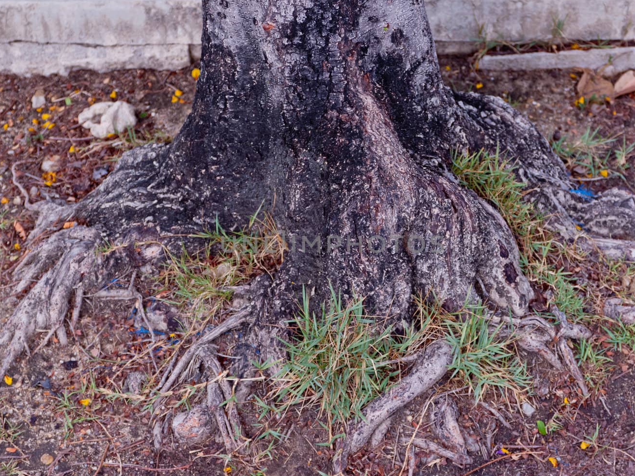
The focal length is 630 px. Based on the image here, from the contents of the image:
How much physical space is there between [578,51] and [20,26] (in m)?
3.50

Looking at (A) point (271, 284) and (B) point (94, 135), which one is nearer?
(A) point (271, 284)

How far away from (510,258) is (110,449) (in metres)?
1.83

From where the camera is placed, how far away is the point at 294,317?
261 cm

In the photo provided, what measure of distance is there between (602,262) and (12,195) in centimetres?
308

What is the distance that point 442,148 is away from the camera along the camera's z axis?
2.91 meters

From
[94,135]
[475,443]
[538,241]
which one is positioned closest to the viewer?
[475,443]

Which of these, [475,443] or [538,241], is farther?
[538,241]

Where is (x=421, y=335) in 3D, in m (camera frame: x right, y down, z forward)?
(0.42, 0.39, 2.55)

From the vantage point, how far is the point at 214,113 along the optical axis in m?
2.79

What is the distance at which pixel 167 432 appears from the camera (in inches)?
101

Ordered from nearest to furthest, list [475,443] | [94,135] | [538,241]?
[475,443], [538,241], [94,135]

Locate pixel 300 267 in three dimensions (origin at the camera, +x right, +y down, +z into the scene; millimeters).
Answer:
(-73, 122, 2650)

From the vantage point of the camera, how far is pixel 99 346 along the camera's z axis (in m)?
2.85

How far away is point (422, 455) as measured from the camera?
243 centimetres

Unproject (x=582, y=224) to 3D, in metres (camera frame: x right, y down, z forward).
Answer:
(1.31, -0.06, 3.10)

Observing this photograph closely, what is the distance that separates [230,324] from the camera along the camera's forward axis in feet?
8.93

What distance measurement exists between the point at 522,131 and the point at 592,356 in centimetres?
116

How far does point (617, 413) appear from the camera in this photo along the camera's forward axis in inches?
101

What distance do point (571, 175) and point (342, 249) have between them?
1589 mm

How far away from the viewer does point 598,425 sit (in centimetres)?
252

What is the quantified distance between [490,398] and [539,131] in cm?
146

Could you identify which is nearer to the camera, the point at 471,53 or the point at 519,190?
the point at 519,190
